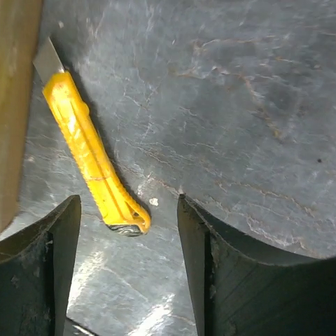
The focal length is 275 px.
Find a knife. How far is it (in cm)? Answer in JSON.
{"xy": [89, 155], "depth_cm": 18.6}
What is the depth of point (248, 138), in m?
0.182
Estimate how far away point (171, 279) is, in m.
0.229
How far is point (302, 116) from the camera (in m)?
0.173
